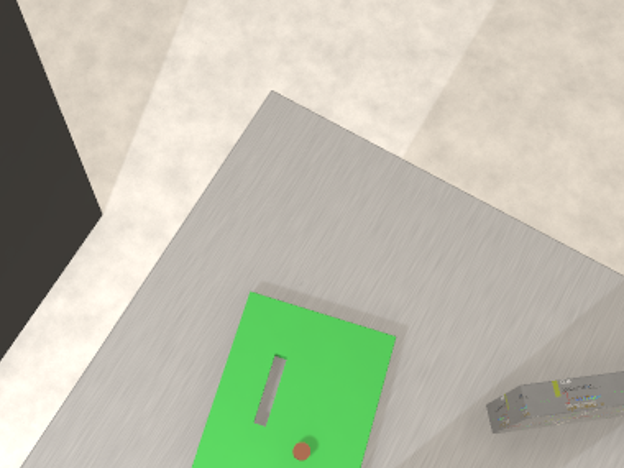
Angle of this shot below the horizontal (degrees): 69
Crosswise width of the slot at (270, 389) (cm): 1
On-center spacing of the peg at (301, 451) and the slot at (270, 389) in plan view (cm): 6
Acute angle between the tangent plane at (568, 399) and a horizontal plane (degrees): 0
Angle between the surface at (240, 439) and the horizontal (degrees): 0
